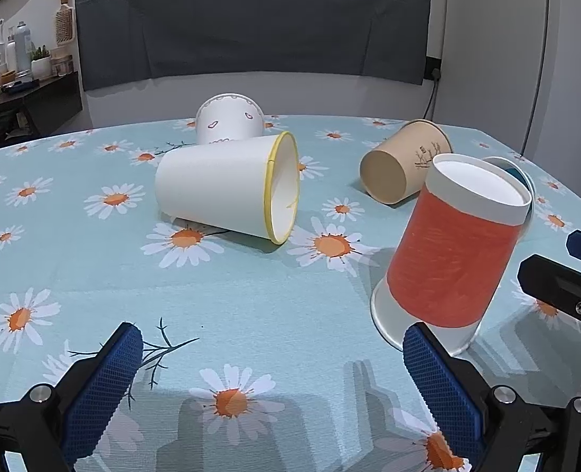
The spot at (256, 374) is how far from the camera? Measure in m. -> Roughly 0.146 m.
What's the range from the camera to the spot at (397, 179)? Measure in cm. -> Roughly 26.4 cm.
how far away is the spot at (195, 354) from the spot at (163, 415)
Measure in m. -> Roughly 0.037 m.
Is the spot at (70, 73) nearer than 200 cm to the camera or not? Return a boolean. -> True
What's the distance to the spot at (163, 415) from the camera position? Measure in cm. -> Roughly 12.1 cm.
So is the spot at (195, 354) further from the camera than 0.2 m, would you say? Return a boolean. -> False
